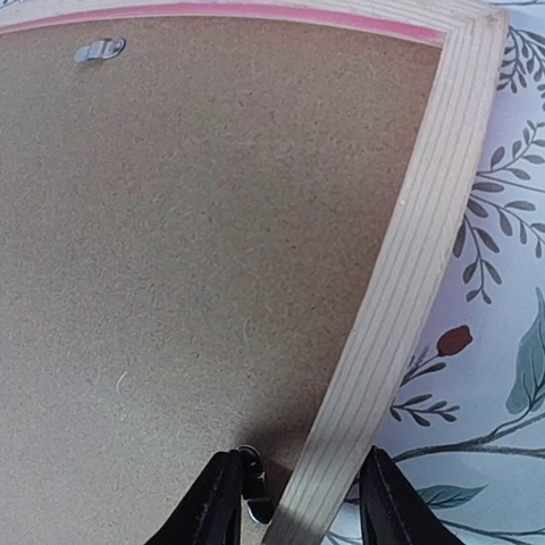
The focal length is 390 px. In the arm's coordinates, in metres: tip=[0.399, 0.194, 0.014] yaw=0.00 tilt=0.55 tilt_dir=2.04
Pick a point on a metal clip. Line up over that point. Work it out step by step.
Metal clip: at (102, 50)
Spot straight below the gripper: (300, 468)
Offset right in the image: about -0.081 m
Offset up in the image: about 0.145 m
Image right, in the arm's axes = (cos(yaw), sin(yaw)) = (cos(0.00), sin(0.00)) = (1.000, 0.000)
Image up, in the arm's axes = (-sin(yaw), cos(yaw)) = (0.000, 1.000)
Move = offset right * image right + offset up * image up = -0.081 * (1.000, 0.000) + 0.145 * (0.000, 1.000) = (-0.081, 0.145) m
Goal = tip + move = (0.399, 0.194) + (-0.081, 0.145) = (0.318, 0.339) m
Length of the move = sqrt((-0.081)^2 + 0.145^2) = 0.166 m
Lined up already (within 0.02 m)? 0.166 >= 0.02, so no
